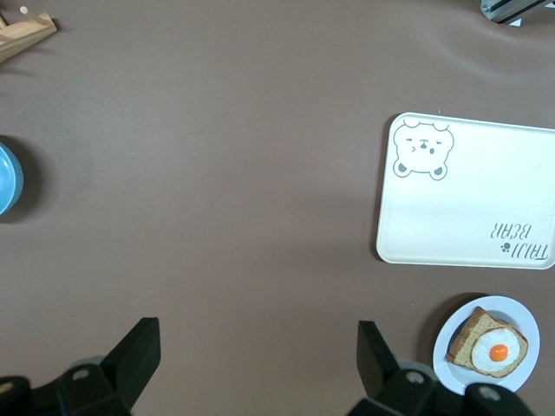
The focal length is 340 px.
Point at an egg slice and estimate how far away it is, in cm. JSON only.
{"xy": [496, 350], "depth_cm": 61.1}
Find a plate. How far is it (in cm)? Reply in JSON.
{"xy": [469, 190], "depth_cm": 61.5}
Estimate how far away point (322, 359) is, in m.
0.621
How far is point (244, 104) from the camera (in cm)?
54.7
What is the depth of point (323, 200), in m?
0.585
